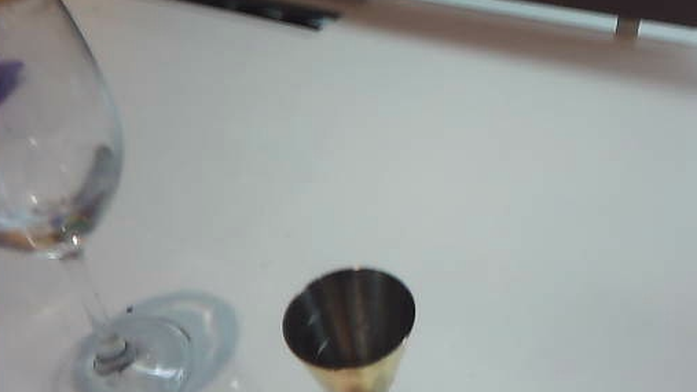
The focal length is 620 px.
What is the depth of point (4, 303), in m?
0.380
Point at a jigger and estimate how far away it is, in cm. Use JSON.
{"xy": [347, 326], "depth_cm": 21.6}
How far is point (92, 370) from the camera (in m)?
0.334
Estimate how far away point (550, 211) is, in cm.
44.5
